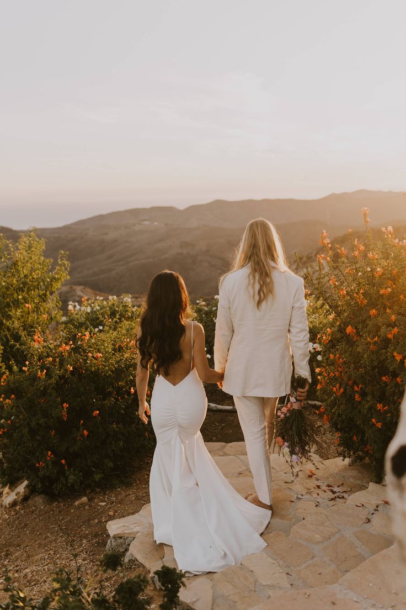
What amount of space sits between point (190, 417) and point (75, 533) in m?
1.76

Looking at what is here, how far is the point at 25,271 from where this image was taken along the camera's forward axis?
27.8 feet

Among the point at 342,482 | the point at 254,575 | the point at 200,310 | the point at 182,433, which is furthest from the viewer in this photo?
the point at 200,310

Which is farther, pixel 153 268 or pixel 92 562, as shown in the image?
pixel 153 268

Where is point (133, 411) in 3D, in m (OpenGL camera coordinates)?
(-0.75, -1.15, -5.38)

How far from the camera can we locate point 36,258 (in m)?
8.71

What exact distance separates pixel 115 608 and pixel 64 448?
2802 millimetres

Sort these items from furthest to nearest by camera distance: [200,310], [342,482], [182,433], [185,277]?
[185,277] > [200,310] > [342,482] > [182,433]

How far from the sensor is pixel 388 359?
3781mm

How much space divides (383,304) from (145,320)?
6.24ft

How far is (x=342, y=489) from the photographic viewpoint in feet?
13.9

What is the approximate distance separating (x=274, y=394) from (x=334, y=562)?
113cm

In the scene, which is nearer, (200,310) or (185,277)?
(200,310)

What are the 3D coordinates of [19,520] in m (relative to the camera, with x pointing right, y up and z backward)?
(-1.78, -2.10, -4.83)

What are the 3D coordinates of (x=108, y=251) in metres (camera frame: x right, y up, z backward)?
(-12.63, 7.11, -66.31)

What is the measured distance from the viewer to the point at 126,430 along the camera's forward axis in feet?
17.3

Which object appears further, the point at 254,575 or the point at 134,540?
the point at 134,540

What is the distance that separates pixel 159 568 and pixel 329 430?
97.9 inches

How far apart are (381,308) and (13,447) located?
3798 millimetres

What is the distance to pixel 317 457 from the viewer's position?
514 cm

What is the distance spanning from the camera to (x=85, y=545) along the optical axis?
13.9 feet

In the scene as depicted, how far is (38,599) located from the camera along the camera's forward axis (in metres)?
3.52

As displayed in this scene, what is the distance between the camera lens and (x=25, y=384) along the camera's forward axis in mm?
5012
